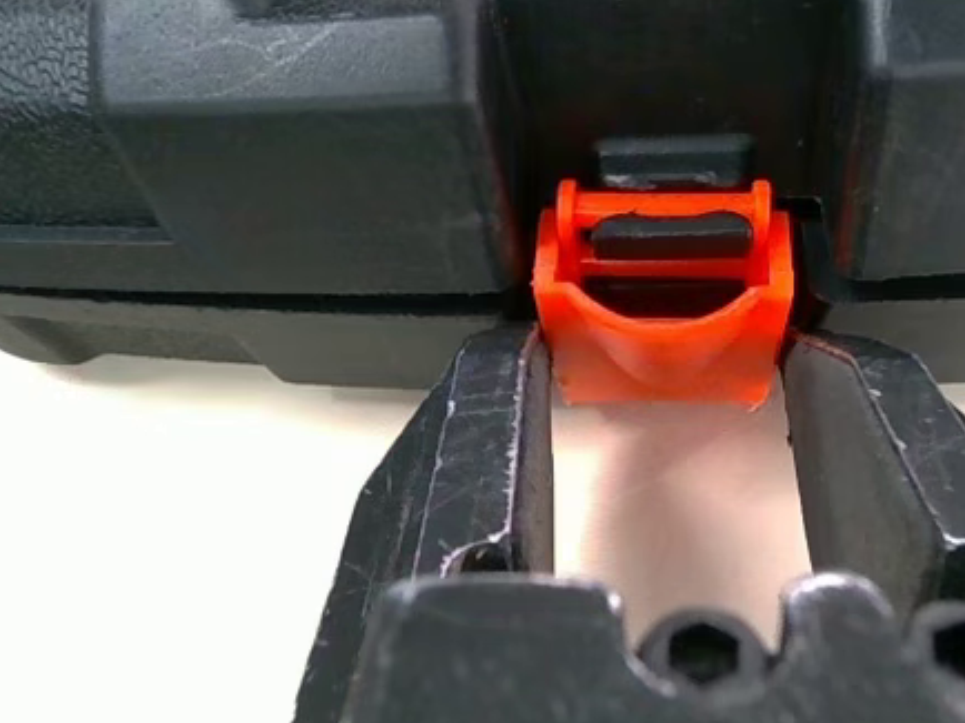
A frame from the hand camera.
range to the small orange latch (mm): 97
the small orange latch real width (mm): 26
